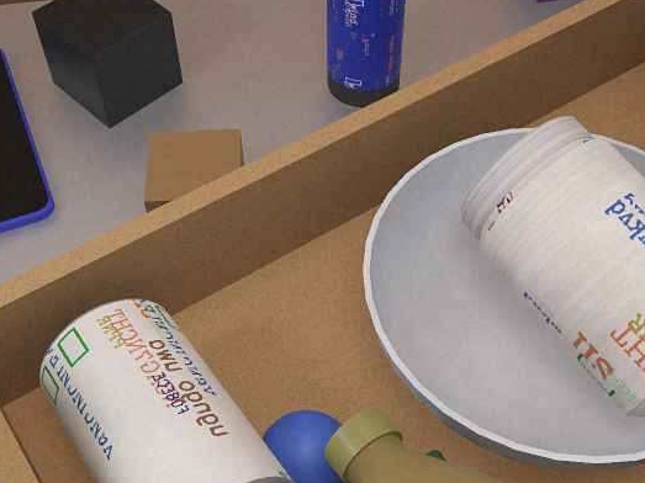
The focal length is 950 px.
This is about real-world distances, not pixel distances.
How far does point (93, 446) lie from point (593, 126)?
1.193ft

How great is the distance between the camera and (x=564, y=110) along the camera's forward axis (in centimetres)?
60.2

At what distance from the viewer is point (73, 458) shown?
46.2 cm

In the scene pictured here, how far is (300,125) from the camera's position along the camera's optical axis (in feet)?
1.966

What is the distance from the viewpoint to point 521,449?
1.283 ft

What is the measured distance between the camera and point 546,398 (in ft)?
1.552

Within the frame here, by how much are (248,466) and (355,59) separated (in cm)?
28.6

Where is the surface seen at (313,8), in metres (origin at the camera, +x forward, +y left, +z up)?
(0.669, 0.006, 0.164)

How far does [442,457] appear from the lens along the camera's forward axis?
0.418m

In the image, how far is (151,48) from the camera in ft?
1.910

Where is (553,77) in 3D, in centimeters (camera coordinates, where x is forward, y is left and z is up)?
(57.2, -14.0, 10.0)

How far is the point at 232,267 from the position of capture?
512 millimetres

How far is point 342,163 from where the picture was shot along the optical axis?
19.87 inches

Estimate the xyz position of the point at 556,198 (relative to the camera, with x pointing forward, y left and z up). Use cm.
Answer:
(41.7, -10.4, 1.9)
